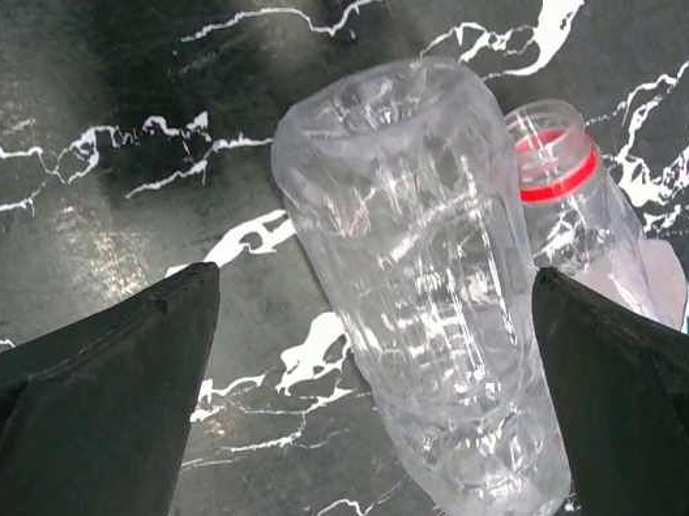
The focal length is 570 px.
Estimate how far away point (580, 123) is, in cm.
16.7
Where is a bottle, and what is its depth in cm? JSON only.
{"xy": [393, 146], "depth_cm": 13.0}
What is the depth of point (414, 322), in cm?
15.9
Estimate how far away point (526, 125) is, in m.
0.173
